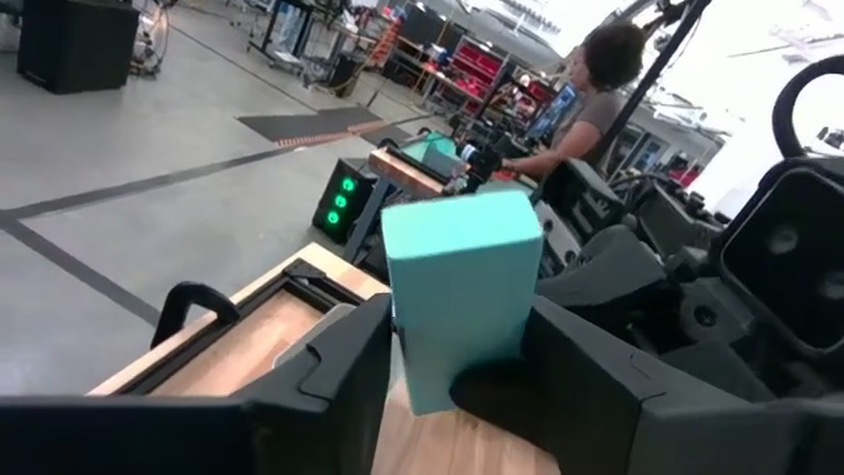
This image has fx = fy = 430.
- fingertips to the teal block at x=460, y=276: 27 mm
